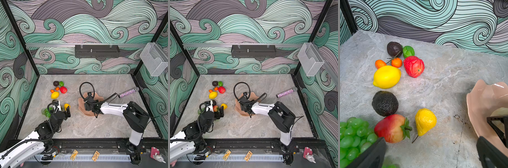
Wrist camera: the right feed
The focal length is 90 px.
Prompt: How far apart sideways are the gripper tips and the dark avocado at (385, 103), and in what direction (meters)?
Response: 0.107 meters to the left

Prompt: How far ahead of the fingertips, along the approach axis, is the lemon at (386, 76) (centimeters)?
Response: 19.8 centimeters

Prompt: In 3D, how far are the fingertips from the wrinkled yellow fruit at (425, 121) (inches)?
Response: 5.2 inches

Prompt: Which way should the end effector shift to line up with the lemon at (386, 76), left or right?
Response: left

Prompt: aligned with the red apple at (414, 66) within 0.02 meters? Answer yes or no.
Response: no

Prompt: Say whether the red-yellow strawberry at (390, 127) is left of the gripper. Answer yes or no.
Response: yes

